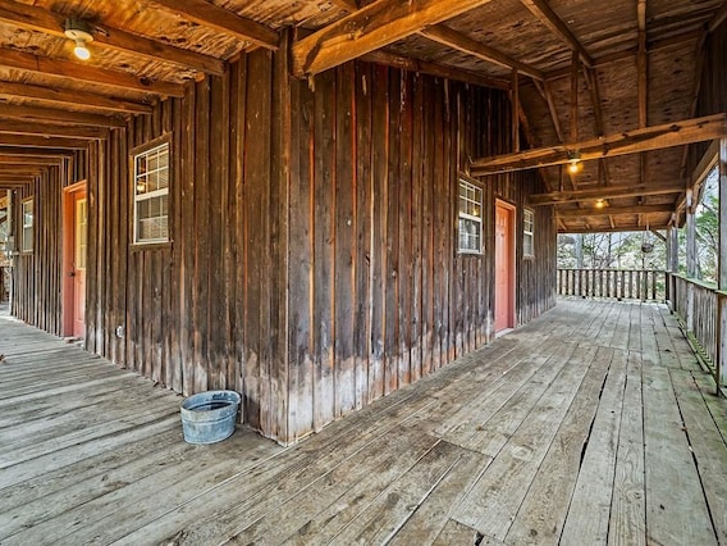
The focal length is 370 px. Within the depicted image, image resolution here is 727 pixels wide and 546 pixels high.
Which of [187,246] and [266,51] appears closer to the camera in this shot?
[266,51]

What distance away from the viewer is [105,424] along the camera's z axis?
9.02 ft

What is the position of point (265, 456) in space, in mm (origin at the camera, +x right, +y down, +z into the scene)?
(-595, 1128, 2287)

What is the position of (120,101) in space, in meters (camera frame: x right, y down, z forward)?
(-2.28, -1.62, 3.59)

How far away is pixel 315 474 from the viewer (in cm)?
206

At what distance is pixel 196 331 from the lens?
3.19 metres

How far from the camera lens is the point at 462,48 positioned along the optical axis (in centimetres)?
322

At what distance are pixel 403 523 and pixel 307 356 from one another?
1230 mm

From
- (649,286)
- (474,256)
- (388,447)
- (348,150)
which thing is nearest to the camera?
(388,447)

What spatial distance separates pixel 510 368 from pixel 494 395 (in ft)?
3.07

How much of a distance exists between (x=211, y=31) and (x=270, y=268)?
62.6 inches

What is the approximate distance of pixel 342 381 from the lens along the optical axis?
286 cm

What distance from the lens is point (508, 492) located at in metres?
1.86

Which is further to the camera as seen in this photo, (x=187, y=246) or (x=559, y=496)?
(x=187, y=246)

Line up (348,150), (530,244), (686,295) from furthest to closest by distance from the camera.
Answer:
1. (530,244)
2. (686,295)
3. (348,150)

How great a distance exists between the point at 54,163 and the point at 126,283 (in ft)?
10.3

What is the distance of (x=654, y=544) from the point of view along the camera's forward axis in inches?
59.1

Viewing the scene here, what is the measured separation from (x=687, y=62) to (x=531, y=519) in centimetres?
608

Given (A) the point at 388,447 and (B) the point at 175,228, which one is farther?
(B) the point at 175,228

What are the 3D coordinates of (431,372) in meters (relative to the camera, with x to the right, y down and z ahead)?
(0.75, 1.07, 3.93)

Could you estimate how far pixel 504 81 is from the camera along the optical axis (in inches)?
200

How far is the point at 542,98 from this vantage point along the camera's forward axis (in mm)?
5924

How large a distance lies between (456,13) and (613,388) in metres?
3.42
